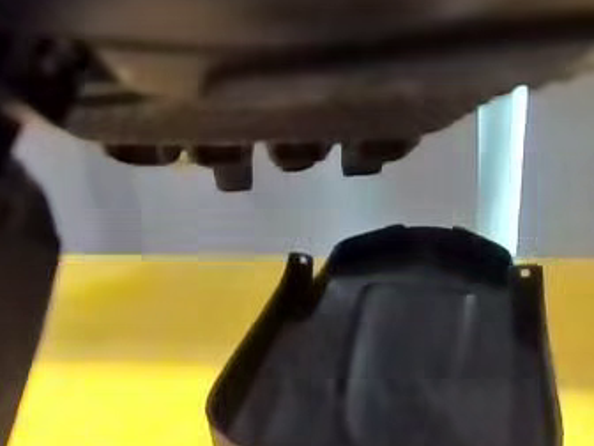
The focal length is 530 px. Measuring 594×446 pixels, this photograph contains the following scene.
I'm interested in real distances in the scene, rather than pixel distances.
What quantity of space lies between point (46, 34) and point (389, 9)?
1.31 inches

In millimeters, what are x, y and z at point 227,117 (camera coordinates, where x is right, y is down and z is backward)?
(-9, -13, -69)

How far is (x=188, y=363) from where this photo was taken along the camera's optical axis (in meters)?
0.287

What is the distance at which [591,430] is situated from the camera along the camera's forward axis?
9.77 inches

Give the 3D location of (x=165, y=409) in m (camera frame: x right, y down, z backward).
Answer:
(-0.064, 0.091, -0.251)

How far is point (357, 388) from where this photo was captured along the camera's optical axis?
0.780ft

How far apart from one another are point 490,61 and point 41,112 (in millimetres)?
50

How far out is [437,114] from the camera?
0.073m

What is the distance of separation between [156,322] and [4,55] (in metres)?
0.295

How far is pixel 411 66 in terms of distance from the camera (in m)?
0.062

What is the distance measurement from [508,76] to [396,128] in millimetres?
15

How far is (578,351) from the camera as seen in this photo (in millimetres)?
308

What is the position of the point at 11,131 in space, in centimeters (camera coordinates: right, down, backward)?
(-3.3, -1.0, -5.8)

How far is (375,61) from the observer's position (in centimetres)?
6.0

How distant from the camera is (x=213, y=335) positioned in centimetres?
31.6

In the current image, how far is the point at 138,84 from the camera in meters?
0.060
